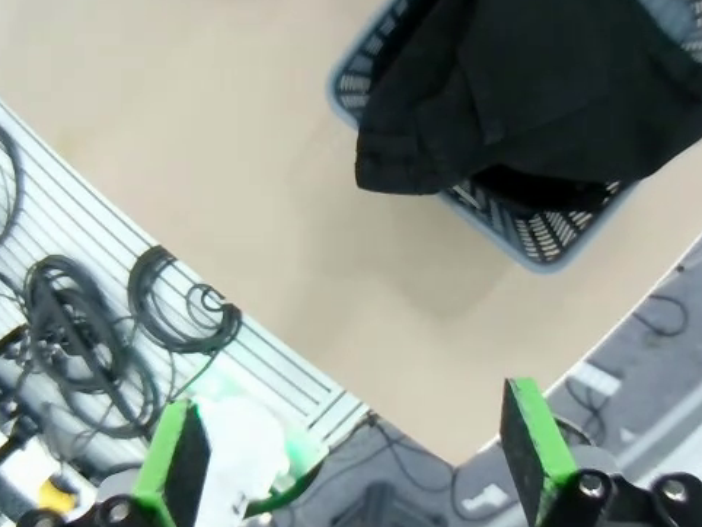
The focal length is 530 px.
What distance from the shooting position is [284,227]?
0.539 meters

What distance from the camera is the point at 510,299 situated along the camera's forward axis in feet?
1.704

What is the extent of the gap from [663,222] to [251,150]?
1.381 ft

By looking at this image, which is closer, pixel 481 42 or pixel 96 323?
pixel 481 42

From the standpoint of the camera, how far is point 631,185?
13.49 inches

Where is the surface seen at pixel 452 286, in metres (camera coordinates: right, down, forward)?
(0.102, 0.023, 0.526)

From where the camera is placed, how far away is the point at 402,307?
0.544 metres

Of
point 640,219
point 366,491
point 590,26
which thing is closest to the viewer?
point 590,26

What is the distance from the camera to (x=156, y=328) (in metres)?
0.772

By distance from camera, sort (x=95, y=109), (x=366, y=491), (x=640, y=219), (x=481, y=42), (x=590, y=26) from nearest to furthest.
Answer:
1. (x=481, y=42)
2. (x=590, y=26)
3. (x=640, y=219)
4. (x=95, y=109)
5. (x=366, y=491)

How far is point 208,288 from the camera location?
722 mm

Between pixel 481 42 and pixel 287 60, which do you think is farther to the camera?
pixel 287 60

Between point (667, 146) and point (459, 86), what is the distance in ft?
0.530

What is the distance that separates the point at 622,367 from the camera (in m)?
1.458

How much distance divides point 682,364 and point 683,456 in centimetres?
30.0

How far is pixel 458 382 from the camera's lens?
0.559 m

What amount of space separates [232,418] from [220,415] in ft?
0.063

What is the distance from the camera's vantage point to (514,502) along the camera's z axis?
170.7cm

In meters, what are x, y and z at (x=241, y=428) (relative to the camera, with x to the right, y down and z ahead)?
(-0.165, 0.245, 0.754)

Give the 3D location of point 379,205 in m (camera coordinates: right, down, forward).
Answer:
(0.027, -0.056, 0.514)

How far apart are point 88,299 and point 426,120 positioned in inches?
25.98

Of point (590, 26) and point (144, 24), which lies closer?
point (590, 26)

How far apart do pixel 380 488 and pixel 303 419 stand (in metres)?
1.102
